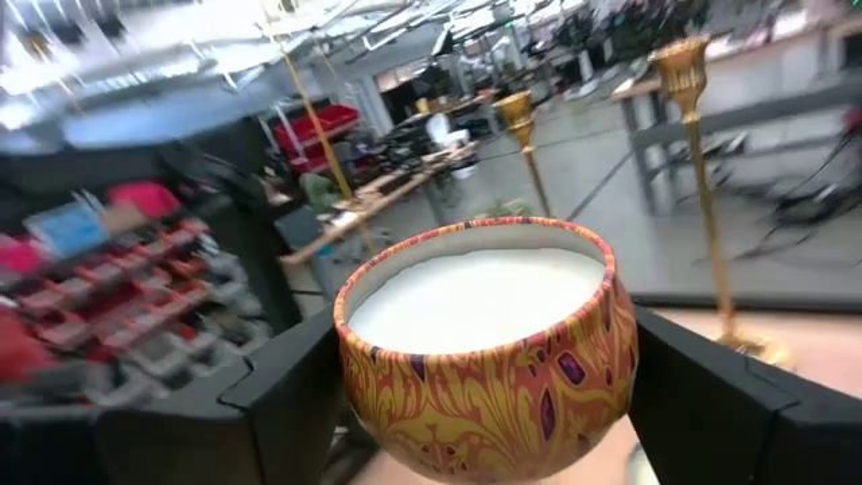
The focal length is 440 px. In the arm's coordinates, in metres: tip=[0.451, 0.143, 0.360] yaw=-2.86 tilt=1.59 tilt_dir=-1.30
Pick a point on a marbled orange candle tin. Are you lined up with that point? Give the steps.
Marbled orange candle tin: at (480, 336)
Spot straight below the gripper: (475, 319)
Error right in the image ≈ 0.002 m
Error up in the image ≈ -0.021 m
Image right, in the arm's axes = (cos(yaw), sin(yaw)) = (cos(-2.86), sin(-2.86)) = (-0.961, -0.278)
Image up, in the arm's axes = (-sin(yaw), cos(yaw)) = (0.278, -0.961)
Move = error right * image right + error up * image up = 0.002 * (-0.961, -0.278) + (-0.021) * (0.278, -0.961) = (-0.008, 0.020) m
Target = tip + move = (0.451, 0.143) + (-0.008, 0.020) = (0.443, 0.163) m
Distance to move = sqrt((-0.008)^2 + 0.020^2) = 0.022 m
Lined up (within 0.02 m)? 0.022 >= 0.02, so no
